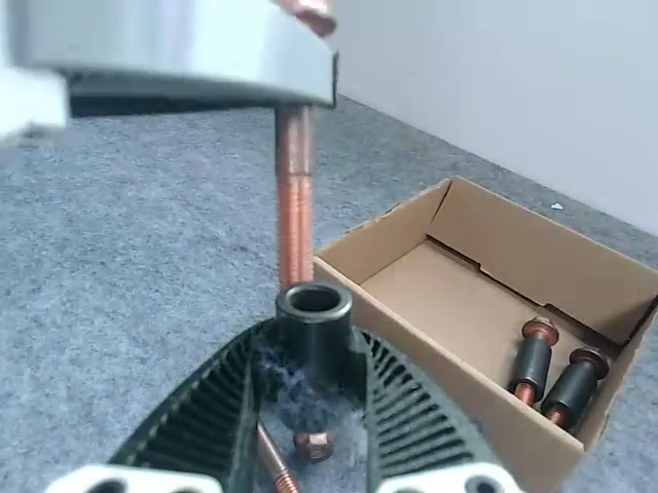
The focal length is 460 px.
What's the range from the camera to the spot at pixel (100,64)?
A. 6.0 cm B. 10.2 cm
A
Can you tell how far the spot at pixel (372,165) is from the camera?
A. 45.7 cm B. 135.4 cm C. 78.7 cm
A
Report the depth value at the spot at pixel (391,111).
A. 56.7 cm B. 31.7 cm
A
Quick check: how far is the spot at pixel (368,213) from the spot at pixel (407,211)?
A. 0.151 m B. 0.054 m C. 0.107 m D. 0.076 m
D
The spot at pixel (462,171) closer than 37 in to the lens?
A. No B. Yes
B
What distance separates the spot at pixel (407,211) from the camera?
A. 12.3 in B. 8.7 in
A
